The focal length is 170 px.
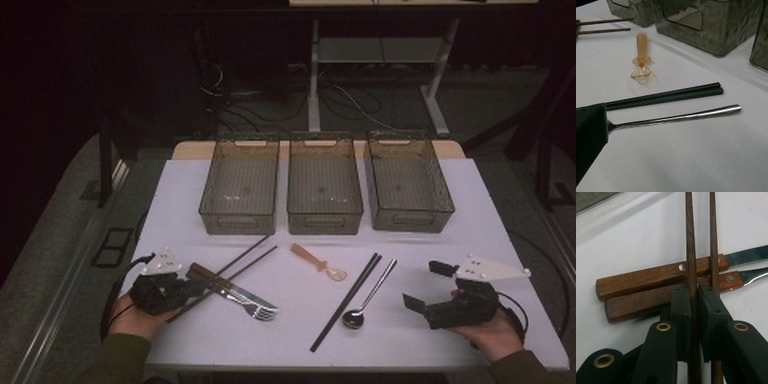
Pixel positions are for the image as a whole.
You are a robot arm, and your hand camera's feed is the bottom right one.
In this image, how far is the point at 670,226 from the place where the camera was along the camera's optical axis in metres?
0.16

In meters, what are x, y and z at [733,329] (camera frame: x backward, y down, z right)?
(-0.067, 0.016, 0.024)

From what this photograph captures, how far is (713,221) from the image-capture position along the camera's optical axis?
0.15 meters

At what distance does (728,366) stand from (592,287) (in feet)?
0.34

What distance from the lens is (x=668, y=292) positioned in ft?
0.38

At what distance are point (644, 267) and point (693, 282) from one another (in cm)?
5.0

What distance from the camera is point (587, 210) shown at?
0.530ft

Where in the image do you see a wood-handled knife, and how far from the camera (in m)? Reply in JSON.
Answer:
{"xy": [667, 274], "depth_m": 0.125}

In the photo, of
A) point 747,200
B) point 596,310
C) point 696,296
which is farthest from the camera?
point 747,200

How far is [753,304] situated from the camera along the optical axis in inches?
5.07

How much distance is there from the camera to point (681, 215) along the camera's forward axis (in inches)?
6.55

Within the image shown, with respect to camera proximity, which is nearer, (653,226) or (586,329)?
(586,329)

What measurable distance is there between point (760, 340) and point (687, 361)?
3.2 centimetres

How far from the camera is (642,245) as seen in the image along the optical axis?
5.81 inches

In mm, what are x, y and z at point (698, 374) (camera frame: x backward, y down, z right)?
(-80, 40, 12)

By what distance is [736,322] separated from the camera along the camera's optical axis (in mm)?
71

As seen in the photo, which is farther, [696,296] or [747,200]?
[747,200]

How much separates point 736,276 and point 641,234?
0.09 m
